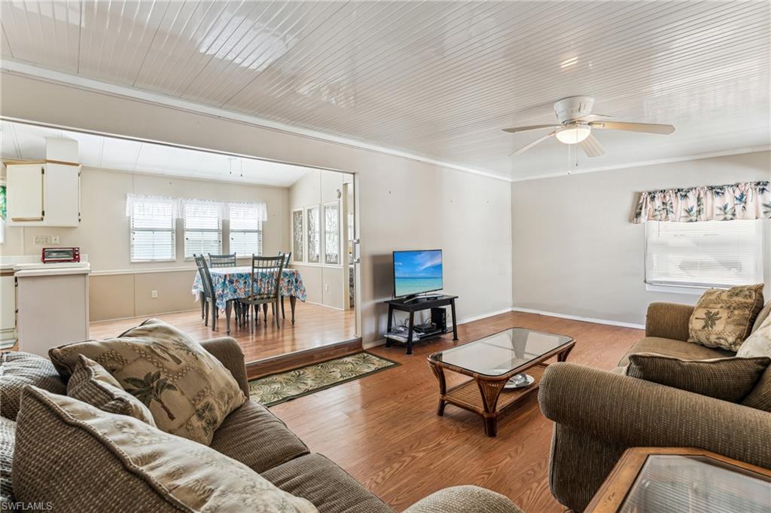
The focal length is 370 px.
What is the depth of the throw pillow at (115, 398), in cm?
95.7
